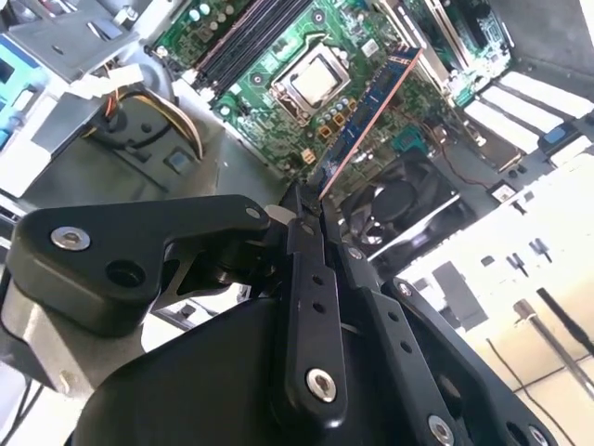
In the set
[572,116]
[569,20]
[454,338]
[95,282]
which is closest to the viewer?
[95,282]

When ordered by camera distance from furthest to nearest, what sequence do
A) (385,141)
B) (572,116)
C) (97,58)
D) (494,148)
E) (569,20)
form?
(385,141)
(494,148)
(572,116)
(569,20)
(97,58)

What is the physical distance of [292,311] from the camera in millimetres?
76

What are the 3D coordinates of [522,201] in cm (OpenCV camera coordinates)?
(16.1, -1.5, 25.8)

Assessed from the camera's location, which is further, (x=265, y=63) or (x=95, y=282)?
(x=265, y=63)

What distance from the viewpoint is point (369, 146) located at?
393 mm

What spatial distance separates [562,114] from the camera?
0.937 feet

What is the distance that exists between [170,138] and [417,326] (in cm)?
33.4

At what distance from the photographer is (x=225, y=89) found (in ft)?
1.10

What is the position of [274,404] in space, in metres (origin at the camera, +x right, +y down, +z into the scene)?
(-0.004, 0.031, 0.062)

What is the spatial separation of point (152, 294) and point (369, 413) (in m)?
0.05

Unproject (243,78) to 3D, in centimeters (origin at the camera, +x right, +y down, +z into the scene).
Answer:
(-4.8, -13.3, 33.9)

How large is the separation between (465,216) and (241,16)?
24.2 centimetres

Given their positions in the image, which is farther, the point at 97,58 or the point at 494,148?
the point at 494,148

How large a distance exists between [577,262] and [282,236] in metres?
0.62

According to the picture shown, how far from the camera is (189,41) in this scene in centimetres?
31.6

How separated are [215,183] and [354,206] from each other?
137mm

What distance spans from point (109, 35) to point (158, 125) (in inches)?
4.06

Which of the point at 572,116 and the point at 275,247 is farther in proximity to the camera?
the point at 572,116

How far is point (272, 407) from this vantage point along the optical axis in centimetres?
6.2

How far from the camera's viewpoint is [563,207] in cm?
49.0

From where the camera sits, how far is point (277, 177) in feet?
1.32

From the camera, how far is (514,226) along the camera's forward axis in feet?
1.61
